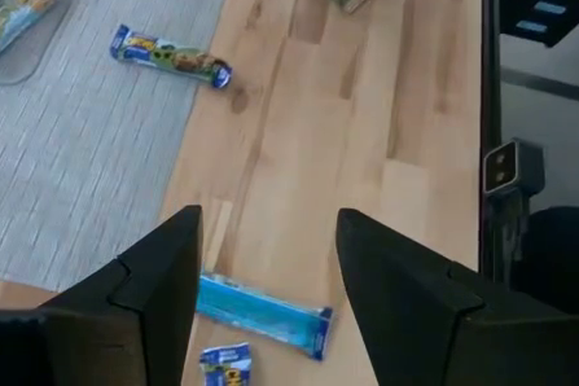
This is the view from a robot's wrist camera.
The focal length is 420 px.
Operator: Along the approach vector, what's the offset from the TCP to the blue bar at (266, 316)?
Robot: 17.6 centimetres in the pointing direction.
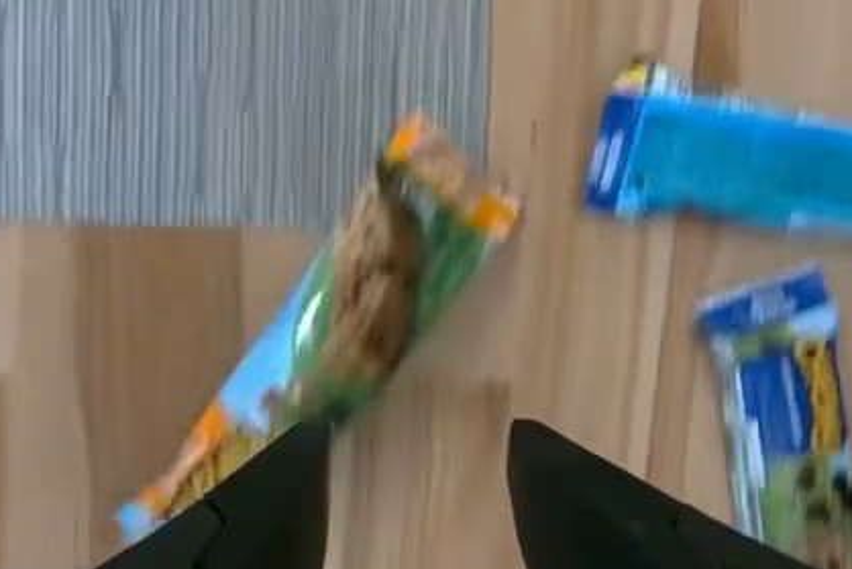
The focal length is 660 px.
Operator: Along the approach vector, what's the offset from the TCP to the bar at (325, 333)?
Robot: 5.7 centimetres in the pointing direction.
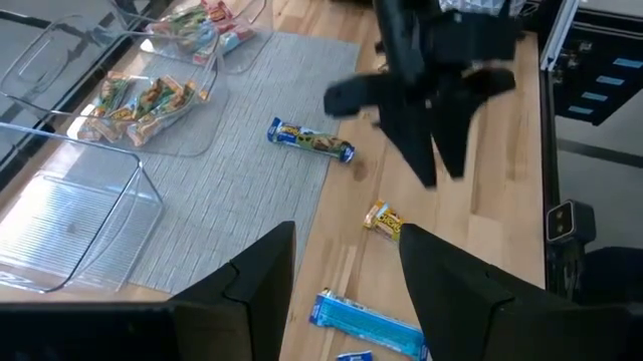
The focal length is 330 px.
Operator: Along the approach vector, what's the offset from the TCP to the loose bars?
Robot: 18.6 centimetres in the pointing direction.
